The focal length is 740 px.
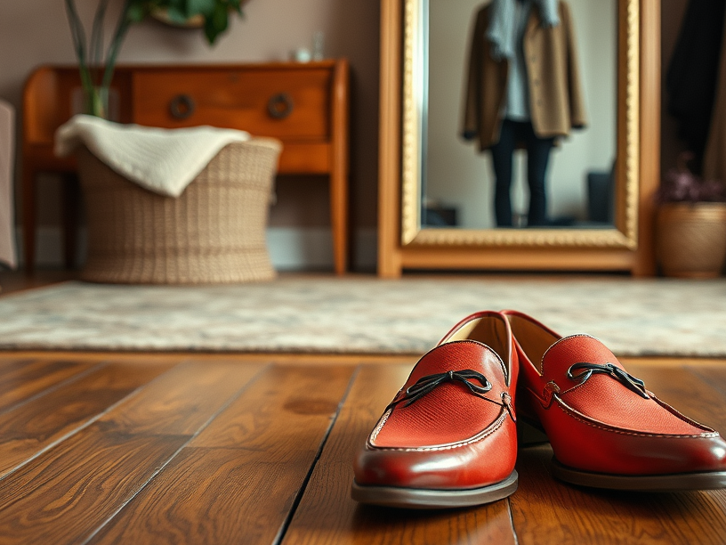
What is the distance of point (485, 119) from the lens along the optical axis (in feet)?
10.1

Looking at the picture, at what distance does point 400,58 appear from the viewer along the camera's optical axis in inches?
119

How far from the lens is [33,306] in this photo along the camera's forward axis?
1783 mm

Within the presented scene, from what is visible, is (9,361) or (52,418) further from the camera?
(9,361)

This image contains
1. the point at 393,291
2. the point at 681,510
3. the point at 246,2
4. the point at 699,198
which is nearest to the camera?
the point at 681,510

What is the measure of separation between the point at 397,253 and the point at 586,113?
0.96 m

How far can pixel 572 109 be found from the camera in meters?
3.05

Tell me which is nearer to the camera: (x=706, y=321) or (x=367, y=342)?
(x=367, y=342)

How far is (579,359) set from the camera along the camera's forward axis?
2.13 feet

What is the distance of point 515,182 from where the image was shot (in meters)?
3.10

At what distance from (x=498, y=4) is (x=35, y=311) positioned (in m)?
2.19

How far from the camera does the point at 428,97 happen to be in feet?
10.1

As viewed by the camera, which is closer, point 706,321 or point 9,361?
point 9,361

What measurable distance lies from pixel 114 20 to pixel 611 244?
2.51 metres

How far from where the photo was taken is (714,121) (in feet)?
9.90

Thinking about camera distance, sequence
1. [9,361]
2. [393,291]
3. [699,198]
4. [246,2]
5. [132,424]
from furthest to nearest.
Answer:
1. [246,2]
2. [699,198]
3. [393,291]
4. [9,361]
5. [132,424]

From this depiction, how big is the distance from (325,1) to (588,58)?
1239 mm

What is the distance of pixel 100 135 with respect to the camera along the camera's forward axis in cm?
243

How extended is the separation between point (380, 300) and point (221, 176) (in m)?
0.83

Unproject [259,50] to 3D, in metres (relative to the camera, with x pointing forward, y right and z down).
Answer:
(3.50, -0.49, -1.04)

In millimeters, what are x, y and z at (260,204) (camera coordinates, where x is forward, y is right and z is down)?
(2705, -374, -248)

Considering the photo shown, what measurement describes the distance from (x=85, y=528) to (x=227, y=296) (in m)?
1.59

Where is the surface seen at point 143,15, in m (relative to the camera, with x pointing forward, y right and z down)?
(3.20, -0.94, -1.10)
